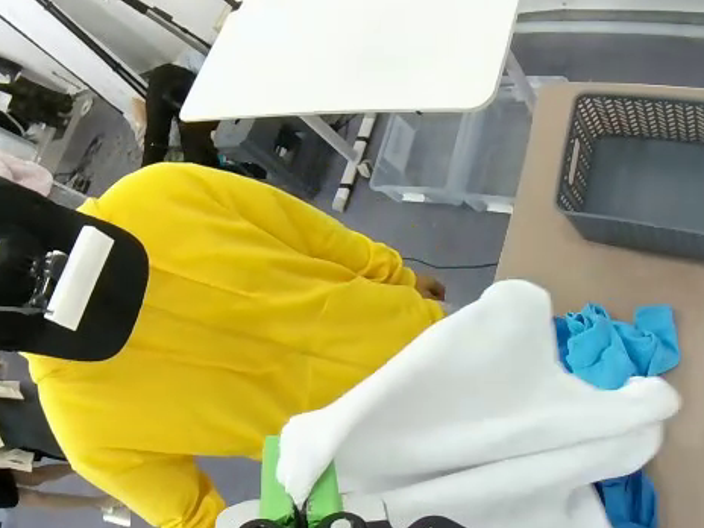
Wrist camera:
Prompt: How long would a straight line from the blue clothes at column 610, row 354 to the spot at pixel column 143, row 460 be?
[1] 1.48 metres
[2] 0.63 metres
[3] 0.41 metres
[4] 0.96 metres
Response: [2] 0.63 metres

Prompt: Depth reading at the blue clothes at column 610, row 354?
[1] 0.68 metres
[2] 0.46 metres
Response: [1] 0.68 metres

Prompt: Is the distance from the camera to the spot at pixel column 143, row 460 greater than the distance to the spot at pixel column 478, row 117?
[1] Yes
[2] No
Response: [2] No

